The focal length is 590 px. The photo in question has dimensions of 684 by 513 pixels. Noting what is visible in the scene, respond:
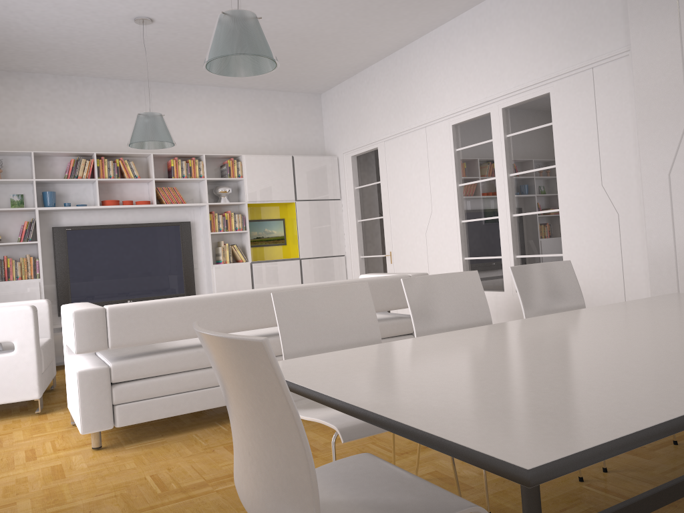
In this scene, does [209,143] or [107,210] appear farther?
[209,143]

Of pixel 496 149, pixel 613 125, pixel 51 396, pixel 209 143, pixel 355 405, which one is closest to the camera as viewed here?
pixel 355 405

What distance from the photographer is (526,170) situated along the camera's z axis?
5742mm

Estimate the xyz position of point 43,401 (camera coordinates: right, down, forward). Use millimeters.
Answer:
(-2518, 1326, 5001)

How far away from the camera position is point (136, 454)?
3.40 metres

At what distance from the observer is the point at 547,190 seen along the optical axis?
5534 millimetres

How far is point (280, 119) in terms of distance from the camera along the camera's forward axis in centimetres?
877

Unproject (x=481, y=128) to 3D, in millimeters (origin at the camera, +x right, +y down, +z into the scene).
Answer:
(1471, -1214, 6226)

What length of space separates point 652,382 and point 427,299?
58.9 inches

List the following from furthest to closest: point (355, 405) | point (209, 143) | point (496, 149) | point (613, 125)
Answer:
point (209, 143), point (496, 149), point (613, 125), point (355, 405)

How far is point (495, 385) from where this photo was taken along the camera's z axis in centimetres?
145

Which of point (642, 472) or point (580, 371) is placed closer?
point (580, 371)

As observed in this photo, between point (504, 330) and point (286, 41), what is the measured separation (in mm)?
5343

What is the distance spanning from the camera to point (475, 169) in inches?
250

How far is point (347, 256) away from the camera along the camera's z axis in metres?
8.74

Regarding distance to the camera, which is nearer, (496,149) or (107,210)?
(496,149)

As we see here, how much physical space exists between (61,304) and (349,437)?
239 inches

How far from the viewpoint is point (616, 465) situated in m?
2.72

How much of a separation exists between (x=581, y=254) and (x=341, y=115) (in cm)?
448

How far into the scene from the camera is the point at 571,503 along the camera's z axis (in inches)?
93.2

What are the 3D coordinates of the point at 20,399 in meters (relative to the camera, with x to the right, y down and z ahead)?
(-2.41, 1.16, 4.45)

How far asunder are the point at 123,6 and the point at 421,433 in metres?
5.53

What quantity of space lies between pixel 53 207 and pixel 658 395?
6948 millimetres
